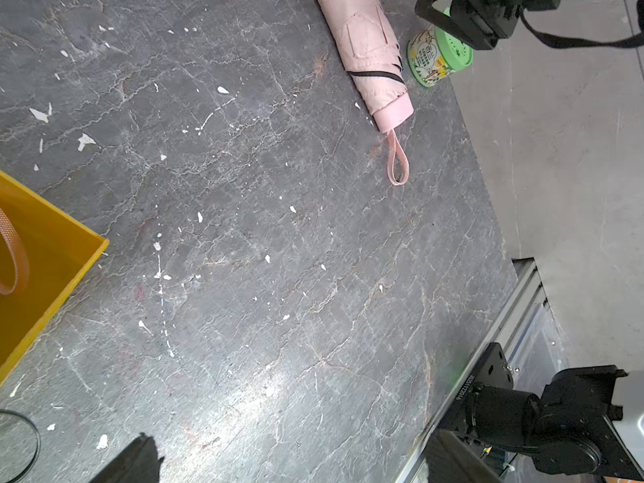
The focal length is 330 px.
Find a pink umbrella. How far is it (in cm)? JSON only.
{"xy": [367, 45], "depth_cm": 32.5}
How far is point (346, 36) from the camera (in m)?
0.327
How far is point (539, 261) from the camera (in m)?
0.587
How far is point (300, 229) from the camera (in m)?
0.292
